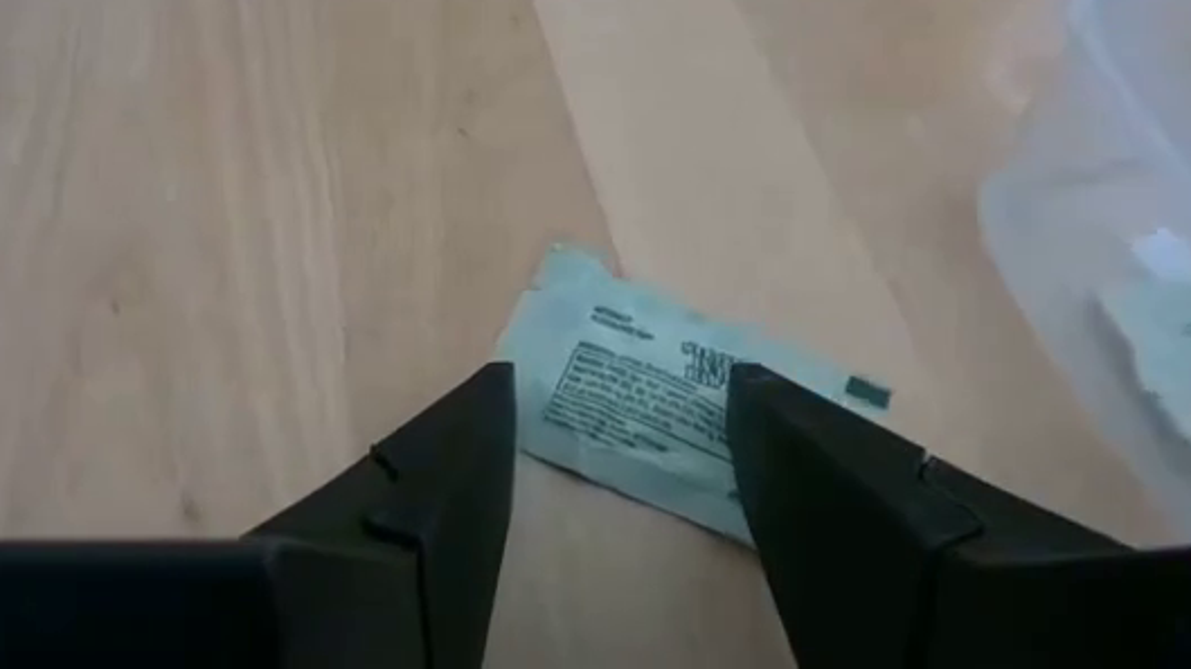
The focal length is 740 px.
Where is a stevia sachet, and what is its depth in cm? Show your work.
Location: (692, 399)
Endpoints: (639, 502), (719, 320)
Apparent size = sqrt((719 - 639)^2 + (502 - 320)^2) = 199 px
Physical size: about 3.4 cm
Depth = focal length * physical size / apparent size = 740 * 3.4 / 199 = 12.6 cm
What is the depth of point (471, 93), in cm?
15.1
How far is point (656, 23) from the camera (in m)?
0.17
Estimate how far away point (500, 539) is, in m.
0.09
